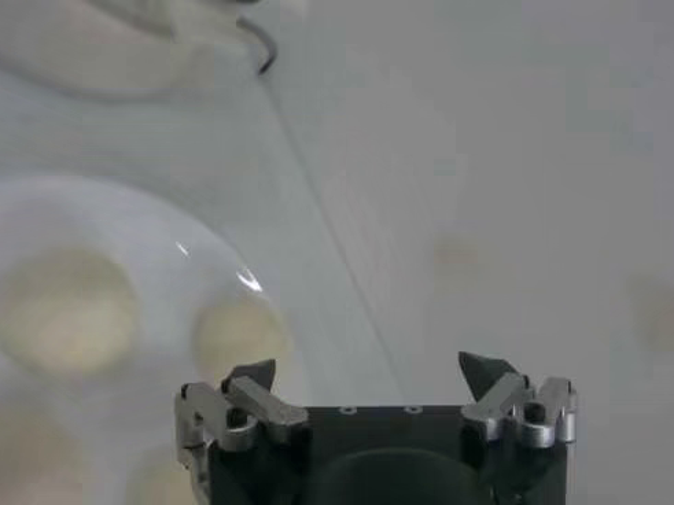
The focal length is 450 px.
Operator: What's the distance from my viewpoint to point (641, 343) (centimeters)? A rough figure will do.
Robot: 48 cm
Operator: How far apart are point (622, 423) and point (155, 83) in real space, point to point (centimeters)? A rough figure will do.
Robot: 62 cm
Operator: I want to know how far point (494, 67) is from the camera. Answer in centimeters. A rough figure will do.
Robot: 53 cm
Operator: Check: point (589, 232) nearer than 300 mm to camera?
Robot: no
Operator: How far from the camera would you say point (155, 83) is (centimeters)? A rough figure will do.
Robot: 46 cm
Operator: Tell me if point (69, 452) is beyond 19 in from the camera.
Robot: no
